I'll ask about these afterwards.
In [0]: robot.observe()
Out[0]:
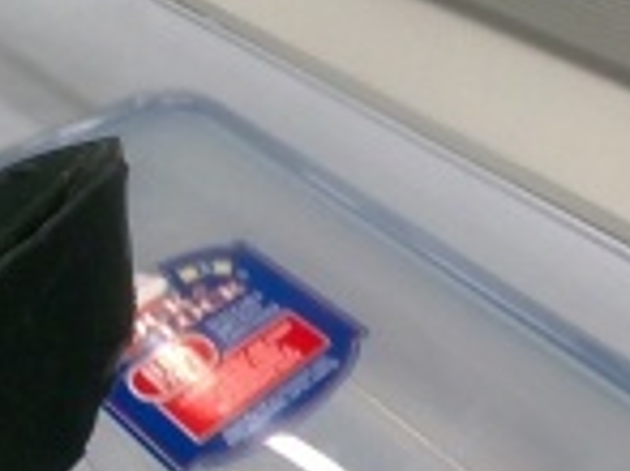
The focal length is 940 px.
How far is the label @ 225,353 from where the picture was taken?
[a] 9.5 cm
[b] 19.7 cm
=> b
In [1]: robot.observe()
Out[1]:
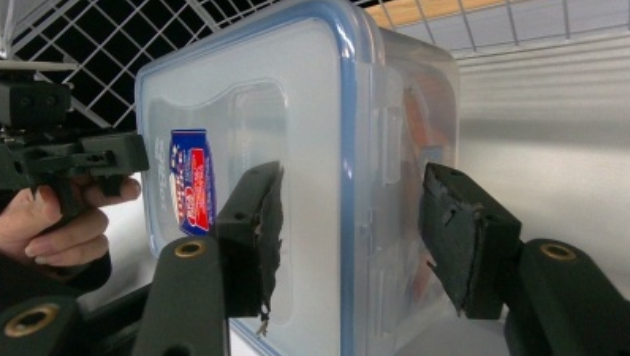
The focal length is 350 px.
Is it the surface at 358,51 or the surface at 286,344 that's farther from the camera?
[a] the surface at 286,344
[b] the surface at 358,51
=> a
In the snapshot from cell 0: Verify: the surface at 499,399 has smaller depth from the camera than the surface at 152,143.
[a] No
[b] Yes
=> b
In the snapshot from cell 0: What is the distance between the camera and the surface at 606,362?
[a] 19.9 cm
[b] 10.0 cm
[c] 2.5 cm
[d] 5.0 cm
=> a
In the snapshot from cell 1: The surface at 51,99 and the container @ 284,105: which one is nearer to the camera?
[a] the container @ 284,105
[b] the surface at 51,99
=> a
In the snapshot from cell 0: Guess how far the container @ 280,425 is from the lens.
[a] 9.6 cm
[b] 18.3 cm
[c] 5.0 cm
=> b
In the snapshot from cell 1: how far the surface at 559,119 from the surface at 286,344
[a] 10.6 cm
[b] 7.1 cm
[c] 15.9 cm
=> c
